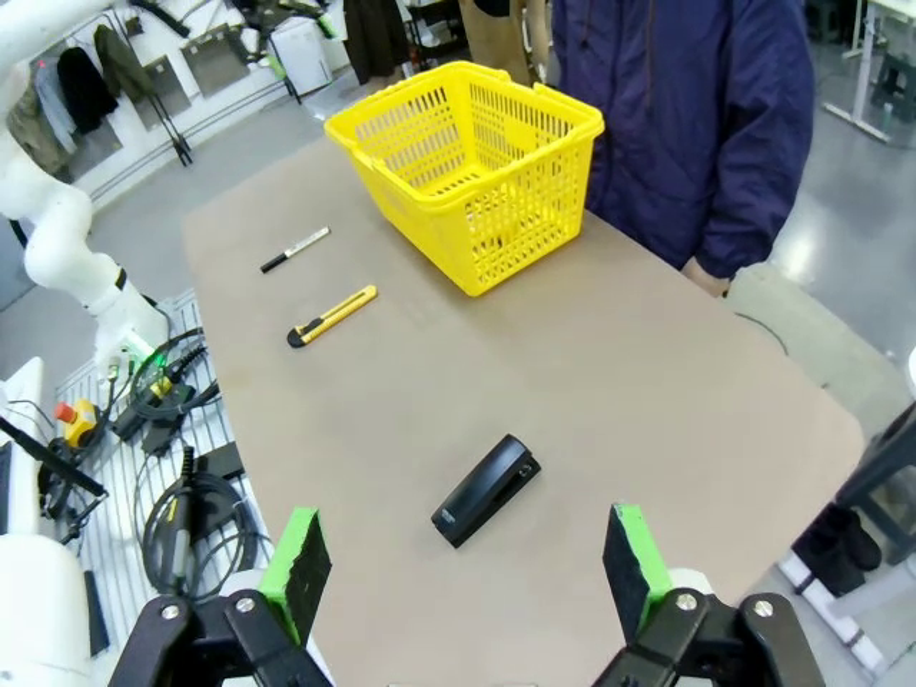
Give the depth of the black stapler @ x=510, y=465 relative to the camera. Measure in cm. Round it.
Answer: around 47 centimeters
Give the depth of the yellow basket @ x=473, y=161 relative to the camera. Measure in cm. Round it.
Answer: around 86 centimeters
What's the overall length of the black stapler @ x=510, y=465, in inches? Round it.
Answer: around 4 inches
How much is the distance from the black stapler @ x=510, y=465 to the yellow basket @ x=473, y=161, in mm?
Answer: around 585 millimeters
